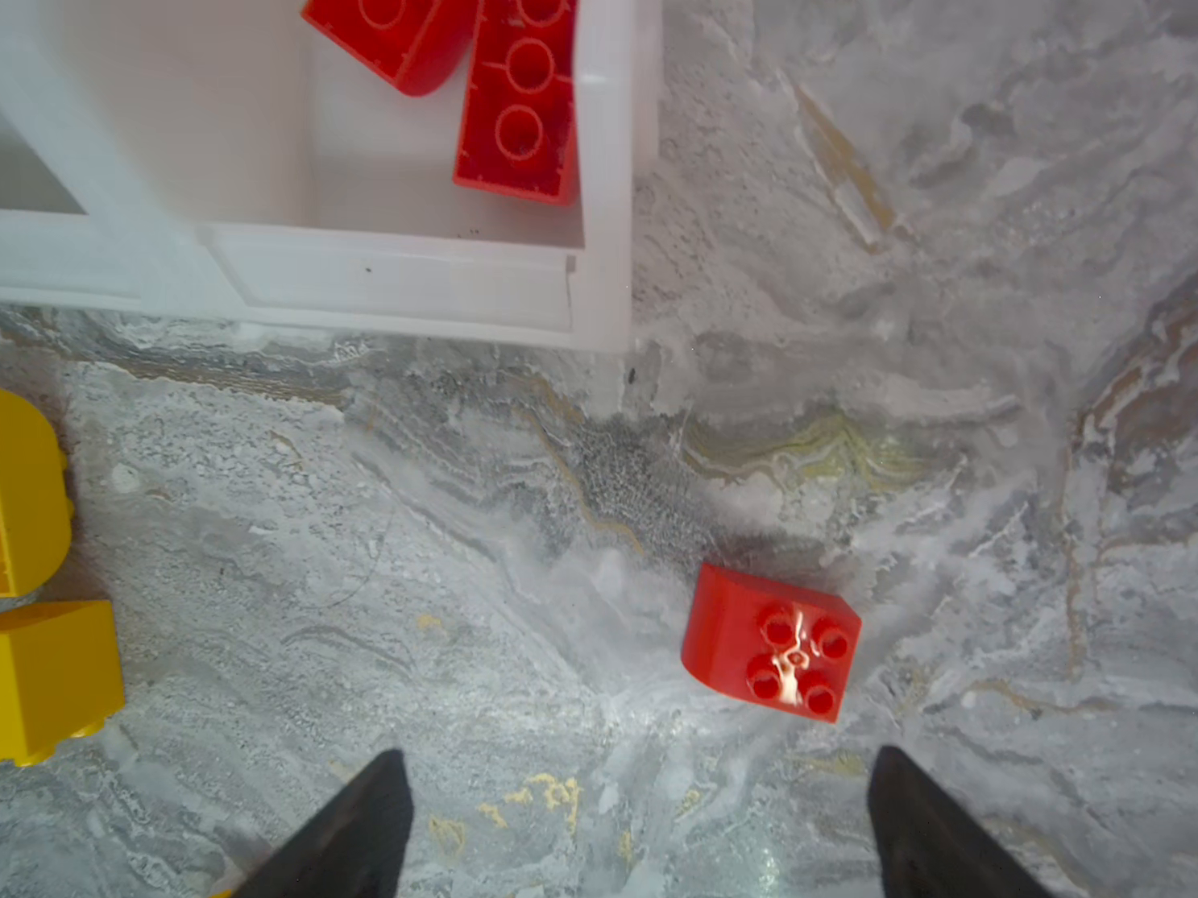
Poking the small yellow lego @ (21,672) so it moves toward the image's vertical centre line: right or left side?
left

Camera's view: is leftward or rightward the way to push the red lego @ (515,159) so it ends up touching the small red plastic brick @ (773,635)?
rightward

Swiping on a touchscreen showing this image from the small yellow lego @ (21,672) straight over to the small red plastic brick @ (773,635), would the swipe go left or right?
right

